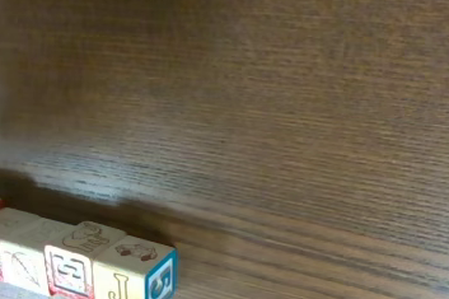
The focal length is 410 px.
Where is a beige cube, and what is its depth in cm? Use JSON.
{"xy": [136, 265], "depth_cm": 20.2}
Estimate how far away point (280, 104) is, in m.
0.177
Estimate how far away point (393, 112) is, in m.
0.163
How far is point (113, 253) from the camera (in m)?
0.210
